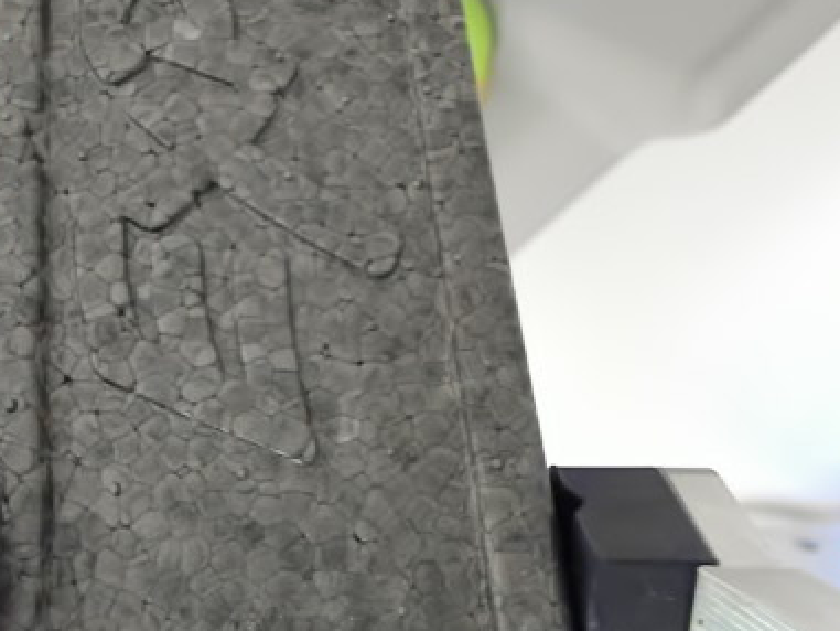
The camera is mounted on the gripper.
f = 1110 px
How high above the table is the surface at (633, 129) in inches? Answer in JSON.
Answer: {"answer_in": 3.1}
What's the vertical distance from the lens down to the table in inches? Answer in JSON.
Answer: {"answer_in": 18.2}
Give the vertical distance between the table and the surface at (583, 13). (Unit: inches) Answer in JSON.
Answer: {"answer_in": 2.0}
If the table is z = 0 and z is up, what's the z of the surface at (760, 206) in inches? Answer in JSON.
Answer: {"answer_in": 0.0}
